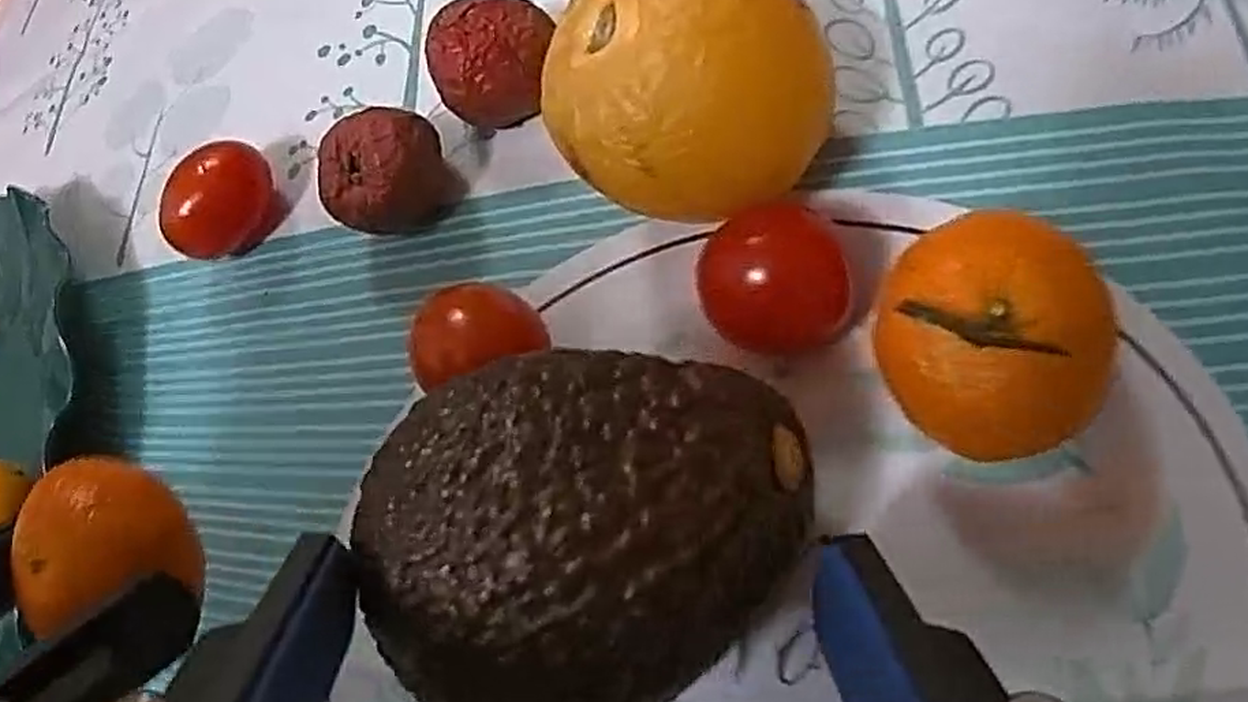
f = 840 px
Checking the tomato @ (773, 283) against the small orange @ (993, 314), the farther from the camera turns out to be the tomato.
Side to side, the width of the tomato @ (773, 283) is about 26 millimeters.
The image puts the pebbly dark avocado at a depth of 101 millimeters.
